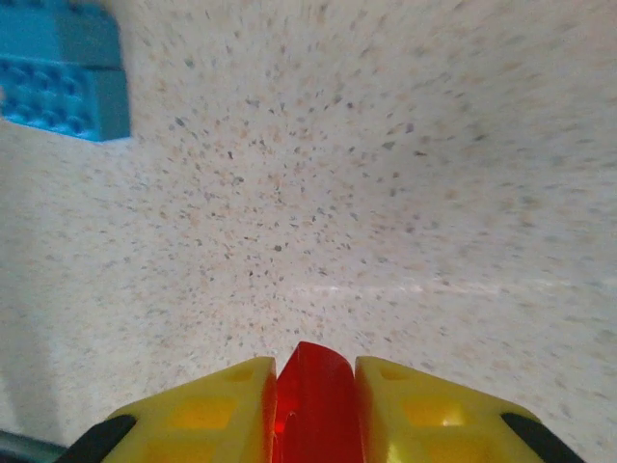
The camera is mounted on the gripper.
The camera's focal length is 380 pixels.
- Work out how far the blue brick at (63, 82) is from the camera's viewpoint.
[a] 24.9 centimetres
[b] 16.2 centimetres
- [b]
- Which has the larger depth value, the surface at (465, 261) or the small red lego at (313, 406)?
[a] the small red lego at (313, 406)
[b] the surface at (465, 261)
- [b]
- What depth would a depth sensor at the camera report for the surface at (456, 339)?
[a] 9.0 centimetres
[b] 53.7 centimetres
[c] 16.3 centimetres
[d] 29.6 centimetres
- [c]
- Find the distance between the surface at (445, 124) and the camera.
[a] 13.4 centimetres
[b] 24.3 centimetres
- [a]
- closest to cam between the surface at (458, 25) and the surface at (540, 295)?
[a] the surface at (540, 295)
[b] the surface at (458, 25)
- [b]
